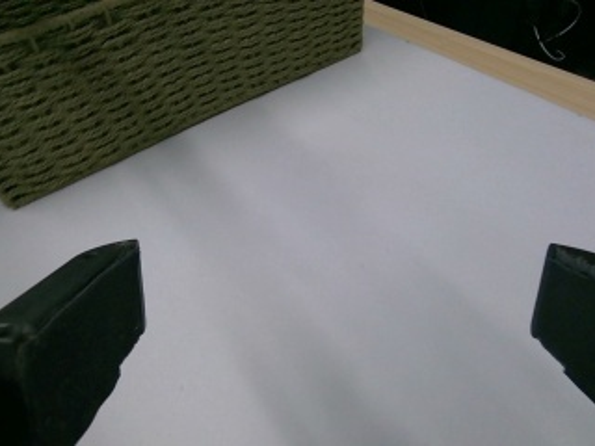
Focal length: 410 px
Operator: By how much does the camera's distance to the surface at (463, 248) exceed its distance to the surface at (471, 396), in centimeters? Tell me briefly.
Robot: 6.2 cm.
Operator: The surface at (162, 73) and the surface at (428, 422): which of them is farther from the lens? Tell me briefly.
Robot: The farther one is the surface at (162, 73).
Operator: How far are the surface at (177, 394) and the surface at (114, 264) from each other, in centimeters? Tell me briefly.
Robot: ~16.2 cm
